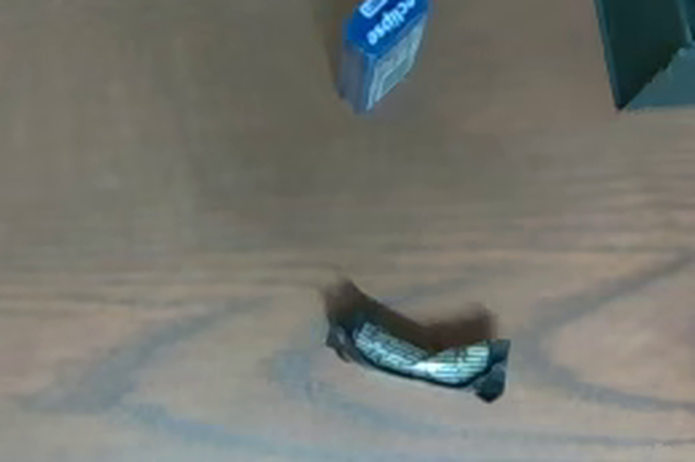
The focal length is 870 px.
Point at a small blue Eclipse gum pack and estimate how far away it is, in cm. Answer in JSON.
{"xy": [383, 30], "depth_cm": 37.2}
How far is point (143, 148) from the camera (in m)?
0.45
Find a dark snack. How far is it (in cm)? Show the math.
Pixel: (447, 353)
Edges: (328, 311), (505, 362)
Size in the image = √((505 − 328)² + (362 − 311)²) = 184 px
True size ≈ 8.6 cm
Distance = focal length × true size / size in the image = 870 × 8.6 / 184 = 40.7 cm
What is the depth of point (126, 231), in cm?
43.5
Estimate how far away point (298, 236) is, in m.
0.43
